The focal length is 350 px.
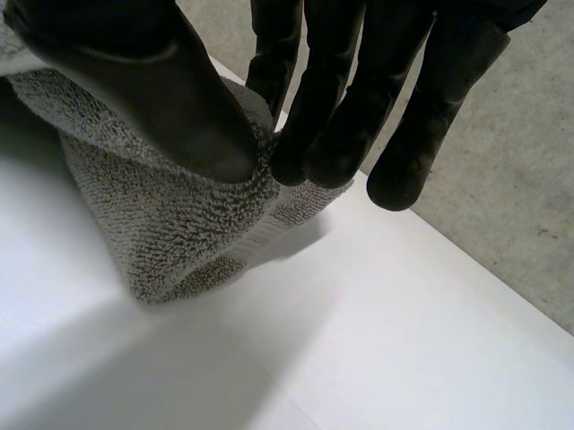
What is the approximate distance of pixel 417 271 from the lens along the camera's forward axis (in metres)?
0.42

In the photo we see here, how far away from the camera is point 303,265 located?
11.43 inches

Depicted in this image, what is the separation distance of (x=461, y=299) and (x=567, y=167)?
31.1cm

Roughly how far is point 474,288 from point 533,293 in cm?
19.2

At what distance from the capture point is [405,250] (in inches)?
17.96

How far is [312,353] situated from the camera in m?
0.22

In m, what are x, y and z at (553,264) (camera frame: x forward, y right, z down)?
(0.579, 0.447, 0.087)

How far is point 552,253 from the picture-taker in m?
0.58

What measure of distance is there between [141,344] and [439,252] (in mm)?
484

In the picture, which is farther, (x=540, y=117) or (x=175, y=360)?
(x=540, y=117)

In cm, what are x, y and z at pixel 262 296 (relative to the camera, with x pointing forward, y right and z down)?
(23.9, -1.5, 5.7)

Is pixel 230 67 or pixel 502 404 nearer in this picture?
pixel 502 404

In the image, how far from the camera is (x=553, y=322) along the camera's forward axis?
58.0 cm

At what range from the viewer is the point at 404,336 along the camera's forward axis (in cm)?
29.2

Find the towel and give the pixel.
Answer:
[170,216]

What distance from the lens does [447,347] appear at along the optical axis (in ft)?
1.04

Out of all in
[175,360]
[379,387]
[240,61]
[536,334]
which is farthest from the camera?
[240,61]

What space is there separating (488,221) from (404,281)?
1.108 ft
